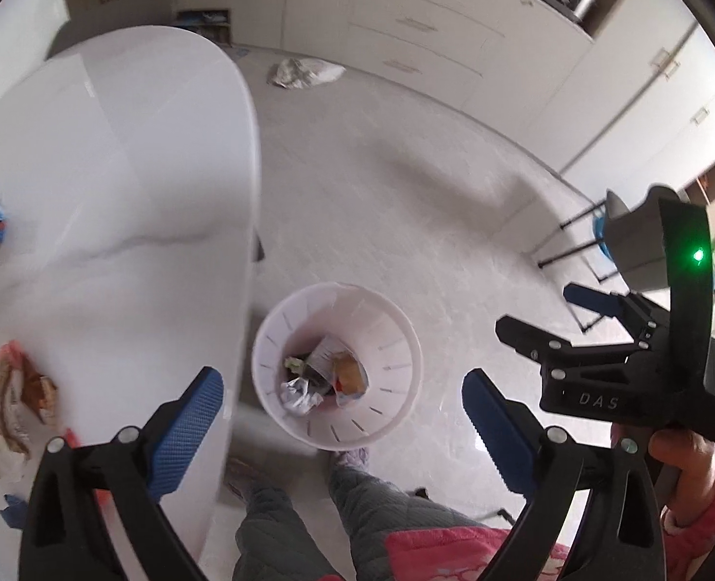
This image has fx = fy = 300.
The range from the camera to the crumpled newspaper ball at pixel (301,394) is 493 mm.
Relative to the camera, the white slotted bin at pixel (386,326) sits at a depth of 490 mm.
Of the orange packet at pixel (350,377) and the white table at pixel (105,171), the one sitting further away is the orange packet.
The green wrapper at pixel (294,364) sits 586 mm from the camera.
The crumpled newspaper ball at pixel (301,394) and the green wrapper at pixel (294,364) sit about 103 mm from each other.
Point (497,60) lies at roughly 1068 mm from the camera.
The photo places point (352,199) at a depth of 1110 mm.
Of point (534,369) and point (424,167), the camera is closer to point (534,369).
